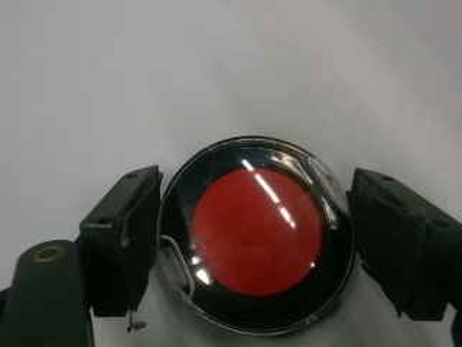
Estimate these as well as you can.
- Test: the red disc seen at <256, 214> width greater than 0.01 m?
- yes
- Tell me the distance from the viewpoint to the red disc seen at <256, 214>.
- The depth is 0.086 m.
